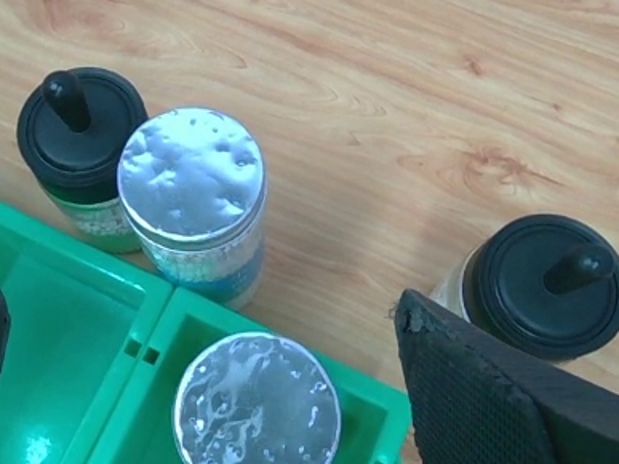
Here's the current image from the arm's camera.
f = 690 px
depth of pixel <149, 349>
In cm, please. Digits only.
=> 31.1
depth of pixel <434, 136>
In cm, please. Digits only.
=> 43.8
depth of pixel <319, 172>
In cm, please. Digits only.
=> 42.6
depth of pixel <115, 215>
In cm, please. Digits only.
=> 33.6
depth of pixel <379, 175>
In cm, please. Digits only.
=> 42.8
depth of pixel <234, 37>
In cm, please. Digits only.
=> 45.1
